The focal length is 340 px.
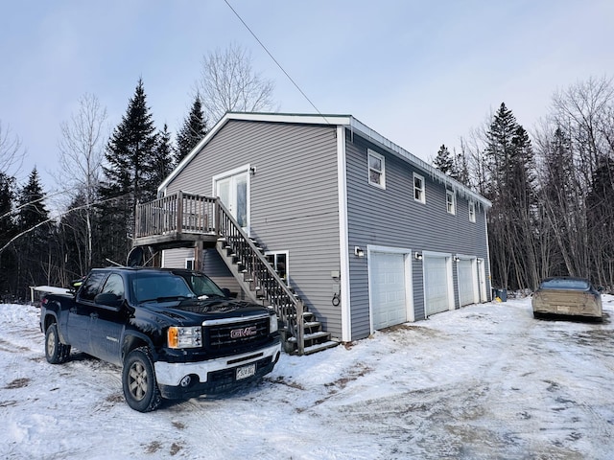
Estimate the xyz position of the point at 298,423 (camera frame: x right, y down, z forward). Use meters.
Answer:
(-0.09, 2.23, 3.95)

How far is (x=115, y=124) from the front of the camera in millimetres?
24844

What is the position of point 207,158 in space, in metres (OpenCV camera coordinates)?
(-3.70, -2.67, 12.75)

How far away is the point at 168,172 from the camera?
27391 mm

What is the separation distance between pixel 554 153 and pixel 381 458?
25.6 metres

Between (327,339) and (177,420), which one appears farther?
(327,339)

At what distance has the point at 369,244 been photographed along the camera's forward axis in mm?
9156

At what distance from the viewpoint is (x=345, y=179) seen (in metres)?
8.50

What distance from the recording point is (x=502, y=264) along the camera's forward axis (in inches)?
944

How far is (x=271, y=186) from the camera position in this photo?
1013 centimetres

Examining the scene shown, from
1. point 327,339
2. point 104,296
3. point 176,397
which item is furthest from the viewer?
point 327,339

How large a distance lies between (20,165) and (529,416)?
22730 mm

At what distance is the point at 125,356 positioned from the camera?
4.48 metres

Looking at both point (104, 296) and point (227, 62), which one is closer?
point (104, 296)

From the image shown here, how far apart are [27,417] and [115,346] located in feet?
3.69

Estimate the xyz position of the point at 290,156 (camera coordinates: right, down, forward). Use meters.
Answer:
(-0.48, -2.09, 9.73)

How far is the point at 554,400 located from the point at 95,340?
6522mm

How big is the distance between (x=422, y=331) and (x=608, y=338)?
4.38 metres

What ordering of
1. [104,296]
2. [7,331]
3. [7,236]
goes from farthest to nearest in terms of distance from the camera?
[7,236] > [7,331] > [104,296]

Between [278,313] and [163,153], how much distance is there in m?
24.2

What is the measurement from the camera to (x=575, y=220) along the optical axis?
20641 millimetres

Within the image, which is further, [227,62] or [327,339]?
[227,62]

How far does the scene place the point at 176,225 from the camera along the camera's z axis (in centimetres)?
895
